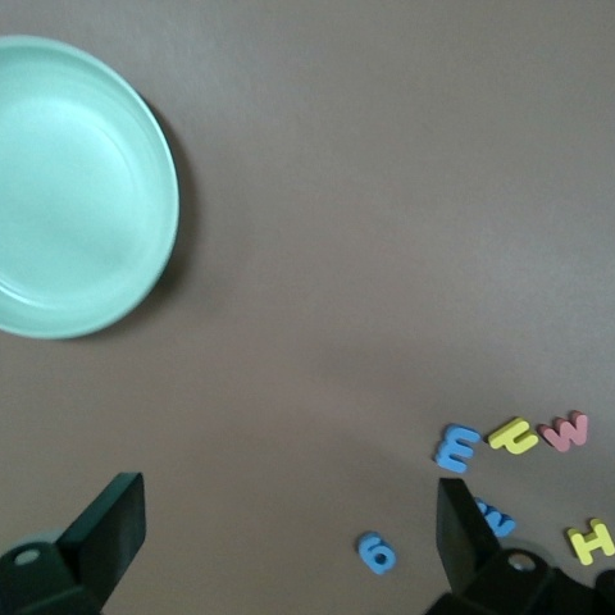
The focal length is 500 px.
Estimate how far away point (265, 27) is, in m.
0.34
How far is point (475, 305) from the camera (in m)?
0.38
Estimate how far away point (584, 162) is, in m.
0.36
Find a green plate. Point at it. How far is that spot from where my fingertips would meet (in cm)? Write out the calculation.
Where the fingertips would meet: pixel (291, 500), depth ≈ 16.4 cm
Green plate: pixel (44, 197), depth ≈ 35.9 cm
Forward = object depth - fingertip depth = 35.9 - 16.4 = 19.5 cm
Right of the fingertips ≈ -19.3 cm
Down from the fingertips ≈ -14.6 cm
Distance = √(forward² + right² + down²) = √(19.5² + (-19.3)² + (-14.6)²) = 31.1 cm
